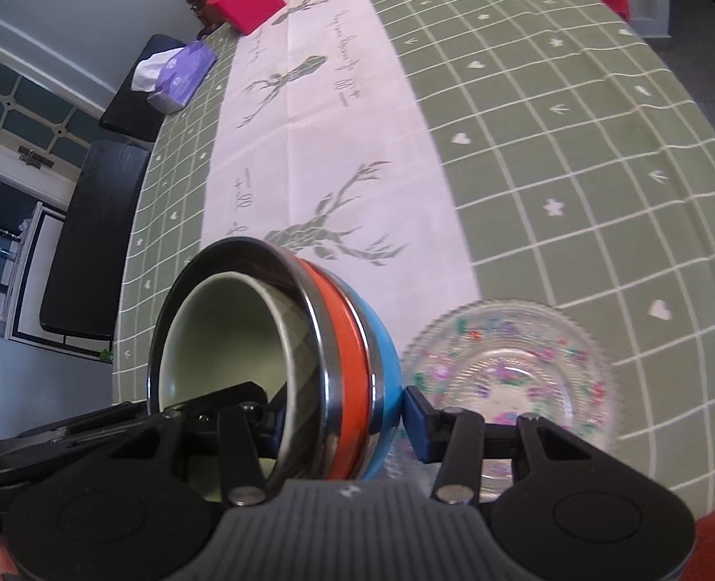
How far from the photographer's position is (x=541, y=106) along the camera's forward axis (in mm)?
259

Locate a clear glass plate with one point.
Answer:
(508, 368)

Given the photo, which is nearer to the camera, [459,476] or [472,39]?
[459,476]

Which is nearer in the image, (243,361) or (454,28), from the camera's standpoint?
(243,361)

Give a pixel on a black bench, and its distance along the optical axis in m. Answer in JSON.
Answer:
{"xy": [91, 236], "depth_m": 0.514}

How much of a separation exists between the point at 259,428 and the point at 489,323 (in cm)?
17.2

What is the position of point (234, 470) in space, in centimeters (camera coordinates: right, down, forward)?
(-2.5, 3.6, 6.2)

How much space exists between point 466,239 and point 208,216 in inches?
12.91

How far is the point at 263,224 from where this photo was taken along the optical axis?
0.368 metres

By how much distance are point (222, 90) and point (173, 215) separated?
26.9cm

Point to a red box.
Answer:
(248, 6)

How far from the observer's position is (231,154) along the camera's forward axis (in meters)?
0.450

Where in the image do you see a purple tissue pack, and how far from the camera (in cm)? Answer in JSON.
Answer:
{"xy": [177, 77], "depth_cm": 57.6}

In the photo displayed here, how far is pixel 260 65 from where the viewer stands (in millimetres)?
516

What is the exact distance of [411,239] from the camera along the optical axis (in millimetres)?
280

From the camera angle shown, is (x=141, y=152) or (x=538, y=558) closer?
(x=538, y=558)

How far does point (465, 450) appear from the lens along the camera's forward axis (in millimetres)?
74

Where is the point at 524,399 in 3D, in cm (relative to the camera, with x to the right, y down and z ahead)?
(10.7, 6.8, 20.2)

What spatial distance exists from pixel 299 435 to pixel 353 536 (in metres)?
0.049

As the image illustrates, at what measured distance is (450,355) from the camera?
22.5 centimetres

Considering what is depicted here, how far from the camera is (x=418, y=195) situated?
290mm
